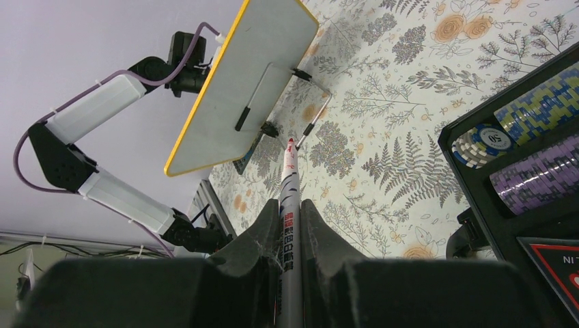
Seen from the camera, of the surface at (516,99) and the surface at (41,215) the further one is the surface at (41,215).
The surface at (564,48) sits 287 mm from the camera.
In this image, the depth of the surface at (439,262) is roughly 32 mm.
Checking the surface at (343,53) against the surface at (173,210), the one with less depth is the surface at (343,53).
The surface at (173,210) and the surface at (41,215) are 463 mm apart.
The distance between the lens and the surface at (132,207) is 630 mm.
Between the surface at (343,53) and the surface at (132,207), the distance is 541 mm.
